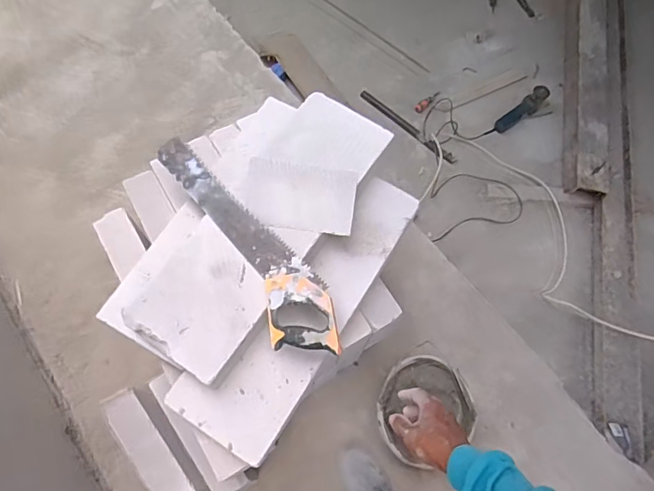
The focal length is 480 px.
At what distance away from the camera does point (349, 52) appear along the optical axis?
1960mm

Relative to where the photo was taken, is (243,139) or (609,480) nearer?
(243,139)

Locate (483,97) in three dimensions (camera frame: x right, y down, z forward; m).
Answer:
(0.621, -0.588, 1.901)

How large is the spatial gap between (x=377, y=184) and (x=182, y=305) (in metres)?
0.44

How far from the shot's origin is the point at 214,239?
0.85m

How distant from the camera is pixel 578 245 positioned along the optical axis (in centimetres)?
167.6

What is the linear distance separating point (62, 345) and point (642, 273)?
5.920 ft

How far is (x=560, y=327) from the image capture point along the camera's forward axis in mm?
1596

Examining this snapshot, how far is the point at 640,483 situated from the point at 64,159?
1.79m

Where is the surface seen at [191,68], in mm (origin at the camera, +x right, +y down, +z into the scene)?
(-451, -592, 1597)

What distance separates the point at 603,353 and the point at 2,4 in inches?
90.54

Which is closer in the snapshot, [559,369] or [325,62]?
[559,369]

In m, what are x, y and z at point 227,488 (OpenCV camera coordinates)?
(-0.209, 0.510, 1.006)

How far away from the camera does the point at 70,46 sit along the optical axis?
160.5 cm

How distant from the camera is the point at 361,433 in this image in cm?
122.9

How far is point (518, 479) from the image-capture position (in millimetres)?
477

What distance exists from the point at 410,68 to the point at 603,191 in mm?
859

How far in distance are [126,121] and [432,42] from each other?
48.17 inches

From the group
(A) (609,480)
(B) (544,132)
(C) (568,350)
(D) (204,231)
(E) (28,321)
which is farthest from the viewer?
(B) (544,132)

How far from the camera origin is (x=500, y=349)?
4.269 feet

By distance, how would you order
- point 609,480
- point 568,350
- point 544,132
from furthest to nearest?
point 544,132 > point 568,350 > point 609,480

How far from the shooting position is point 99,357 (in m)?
1.28
